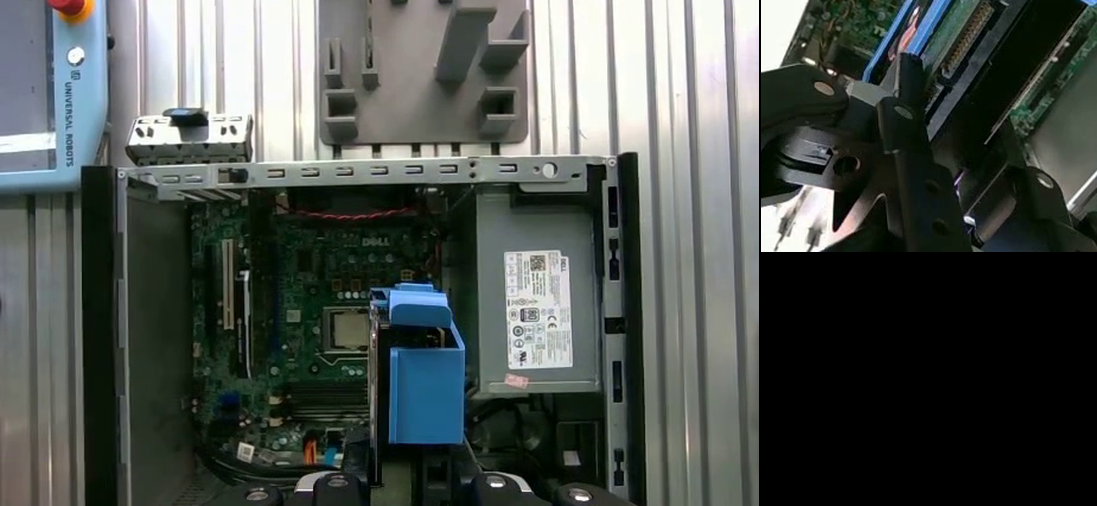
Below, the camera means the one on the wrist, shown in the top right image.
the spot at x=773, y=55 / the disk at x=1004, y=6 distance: 21.1 cm.
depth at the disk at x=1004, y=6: 13.3 cm.
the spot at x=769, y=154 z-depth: 10.5 cm.
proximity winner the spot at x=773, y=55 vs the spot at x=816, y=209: The spot at x=773, y=55.
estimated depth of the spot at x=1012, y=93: 14.2 cm.
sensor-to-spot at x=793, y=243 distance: 58.7 cm.
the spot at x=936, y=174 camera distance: 9.7 cm.
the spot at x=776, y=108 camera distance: 9.7 cm.
